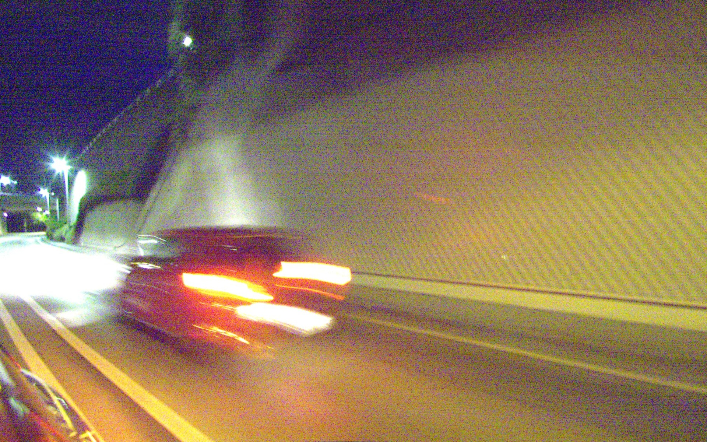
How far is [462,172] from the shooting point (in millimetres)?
5835

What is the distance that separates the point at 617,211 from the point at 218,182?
9604 mm

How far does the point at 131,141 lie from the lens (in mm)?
19490

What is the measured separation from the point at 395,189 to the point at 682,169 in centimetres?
388

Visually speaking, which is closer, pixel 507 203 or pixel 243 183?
pixel 507 203

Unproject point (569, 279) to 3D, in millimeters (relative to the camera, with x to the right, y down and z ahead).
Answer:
(2954, 779, 4903)

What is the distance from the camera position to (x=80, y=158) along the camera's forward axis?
30.6 m

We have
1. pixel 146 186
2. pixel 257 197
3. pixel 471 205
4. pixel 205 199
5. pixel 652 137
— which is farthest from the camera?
pixel 146 186

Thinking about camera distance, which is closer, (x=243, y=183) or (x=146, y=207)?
(x=243, y=183)

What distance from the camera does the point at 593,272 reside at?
188 inches

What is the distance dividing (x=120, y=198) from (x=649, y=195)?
733 inches

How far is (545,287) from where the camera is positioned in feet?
16.8

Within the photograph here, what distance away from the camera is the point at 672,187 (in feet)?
13.8

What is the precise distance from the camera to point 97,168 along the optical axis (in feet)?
83.2

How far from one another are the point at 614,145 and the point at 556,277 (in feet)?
5.83

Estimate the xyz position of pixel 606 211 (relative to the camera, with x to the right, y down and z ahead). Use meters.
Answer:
(3.26, -0.10, 4.63)

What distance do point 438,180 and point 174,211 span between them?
10.5 m

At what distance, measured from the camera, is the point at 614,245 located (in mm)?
4588

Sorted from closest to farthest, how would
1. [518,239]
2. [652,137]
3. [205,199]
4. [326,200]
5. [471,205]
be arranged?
[652,137] → [518,239] → [471,205] → [326,200] → [205,199]

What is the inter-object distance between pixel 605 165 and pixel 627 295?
62.2 inches

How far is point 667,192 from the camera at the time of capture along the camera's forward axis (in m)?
4.22

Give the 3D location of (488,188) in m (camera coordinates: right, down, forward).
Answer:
(2.14, -0.46, 5.58)
